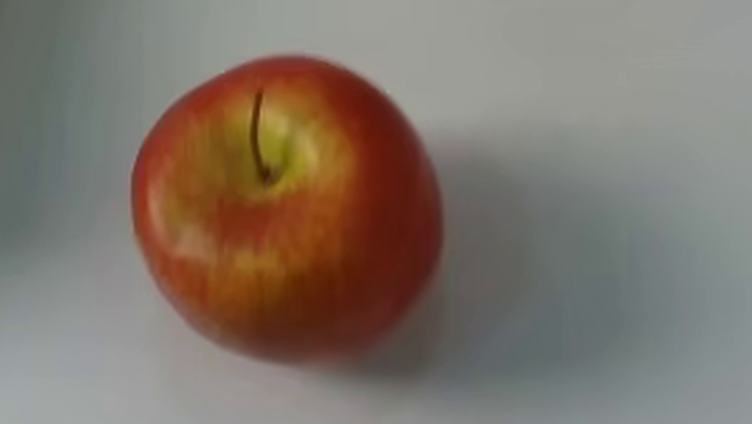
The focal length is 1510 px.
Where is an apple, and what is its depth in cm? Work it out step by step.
Position in the image: (283, 185)
Opposite edges: (220, 75), (357, 348)
Size in the image = sqrt((357 - 220)^2 + (348 - 75)^2) = 305 px
Actual size ≈ 7.8 cm
Depth = focal length * actual size / size in the image = 1510 * 7.8 / 305 = 38.6 cm
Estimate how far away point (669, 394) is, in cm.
41.4
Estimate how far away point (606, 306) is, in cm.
42.6
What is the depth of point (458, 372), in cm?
42.1
